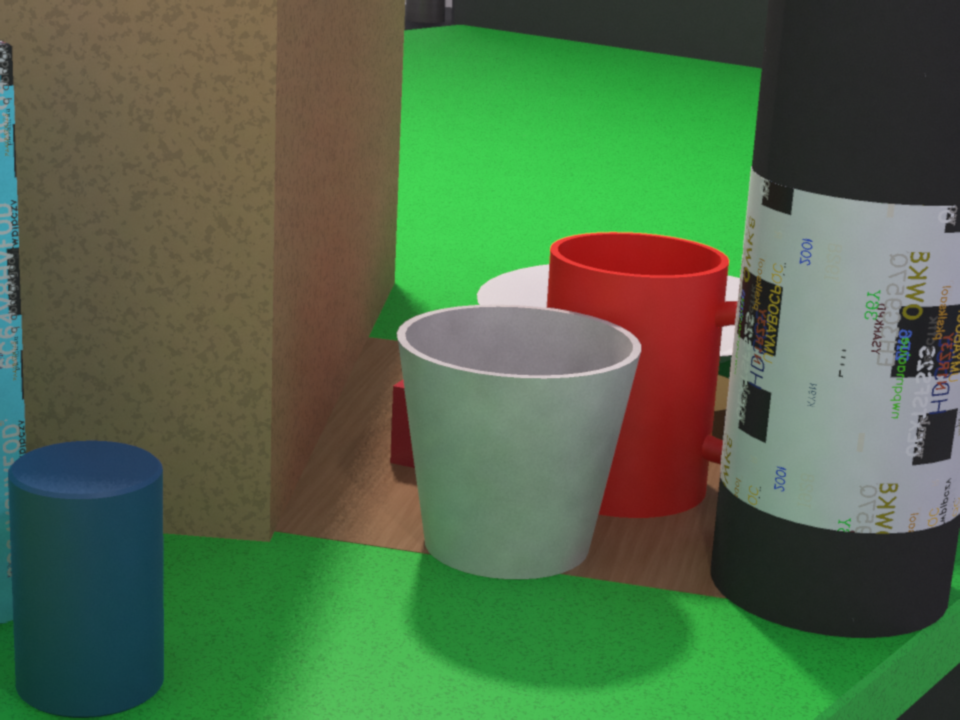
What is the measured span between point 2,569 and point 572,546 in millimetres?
204

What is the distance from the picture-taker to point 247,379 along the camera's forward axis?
2.055 feet

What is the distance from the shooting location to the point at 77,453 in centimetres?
52.3

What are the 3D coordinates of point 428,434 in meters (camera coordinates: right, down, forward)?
(-0.019, 0.027, 0.614)

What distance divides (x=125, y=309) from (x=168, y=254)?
0.027 metres

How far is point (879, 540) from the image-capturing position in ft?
1.909

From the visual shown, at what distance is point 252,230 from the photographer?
0.609m

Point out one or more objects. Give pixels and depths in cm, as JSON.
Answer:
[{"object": "cylinder", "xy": [87, 577], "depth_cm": 50.1}]

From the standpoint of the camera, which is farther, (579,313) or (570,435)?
(579,313)

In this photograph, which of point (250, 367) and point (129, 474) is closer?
point (129, 474)

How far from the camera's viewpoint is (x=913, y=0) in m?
0.526

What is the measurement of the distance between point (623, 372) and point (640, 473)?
0.084m

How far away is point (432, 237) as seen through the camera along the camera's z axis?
1.117m

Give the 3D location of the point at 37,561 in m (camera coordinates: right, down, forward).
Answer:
(-0.131, 0.060, 0.501)

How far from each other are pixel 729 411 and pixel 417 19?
79.38 inches

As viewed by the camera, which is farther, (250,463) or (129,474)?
(250,463)

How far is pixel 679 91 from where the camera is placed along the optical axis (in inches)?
69.97

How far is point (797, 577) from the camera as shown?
0.592 metres
